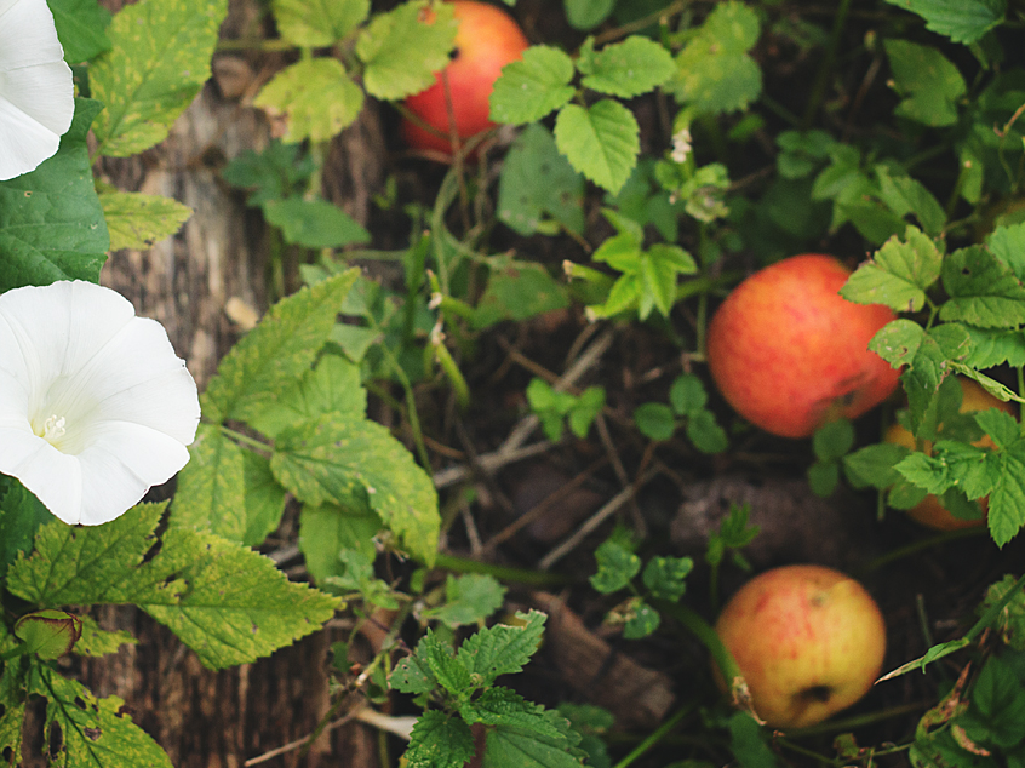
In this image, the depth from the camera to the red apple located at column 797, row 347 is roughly 342 millimetres.
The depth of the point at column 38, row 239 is 253 millimetres.
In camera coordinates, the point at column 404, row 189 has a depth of 443 millimetres.
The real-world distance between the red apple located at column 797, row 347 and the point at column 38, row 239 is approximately 233 millimetres.
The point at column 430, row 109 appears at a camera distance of 420 millimetres.
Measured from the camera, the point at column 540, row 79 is 344 millimetres away.
